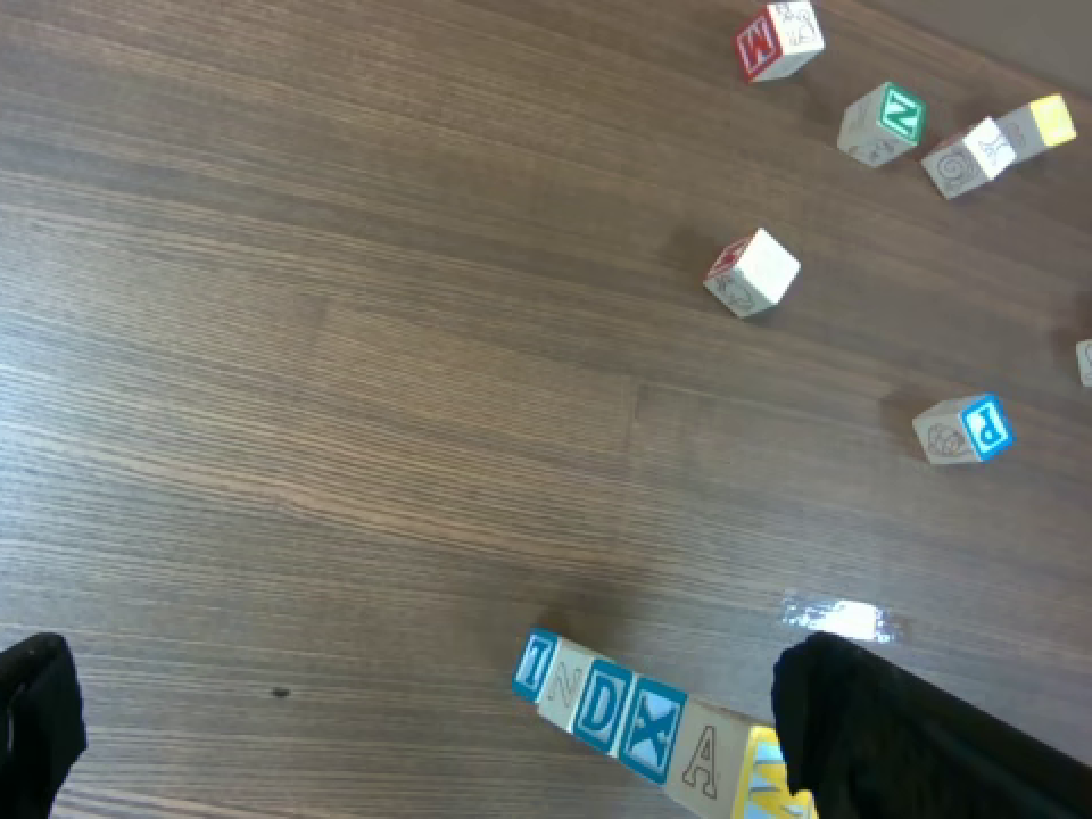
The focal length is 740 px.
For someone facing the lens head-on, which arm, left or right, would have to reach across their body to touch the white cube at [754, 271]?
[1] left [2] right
[2] right
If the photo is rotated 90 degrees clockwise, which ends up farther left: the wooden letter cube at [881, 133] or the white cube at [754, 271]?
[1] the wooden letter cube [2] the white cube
[2] the white cube
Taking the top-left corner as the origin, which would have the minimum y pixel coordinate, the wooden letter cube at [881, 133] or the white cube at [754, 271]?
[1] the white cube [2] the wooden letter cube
[2] the wooden letter cube
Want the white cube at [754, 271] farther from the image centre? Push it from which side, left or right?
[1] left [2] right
[1] left
